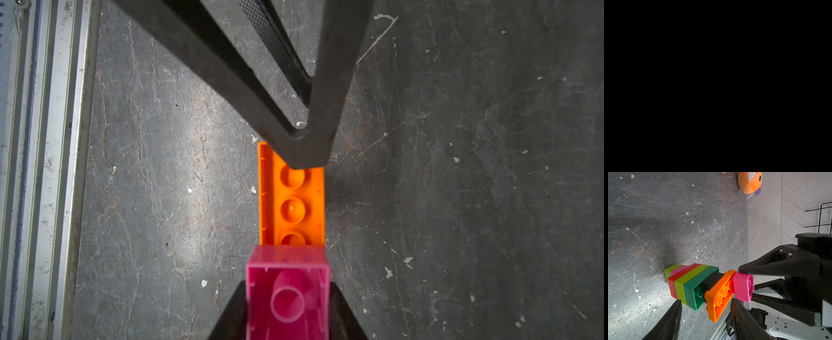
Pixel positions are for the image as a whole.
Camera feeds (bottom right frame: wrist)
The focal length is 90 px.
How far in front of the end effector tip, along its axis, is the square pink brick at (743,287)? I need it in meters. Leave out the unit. 0.027
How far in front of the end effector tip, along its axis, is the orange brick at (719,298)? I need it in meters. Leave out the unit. 0.005
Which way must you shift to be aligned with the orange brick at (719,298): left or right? right
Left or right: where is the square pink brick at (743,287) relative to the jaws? right
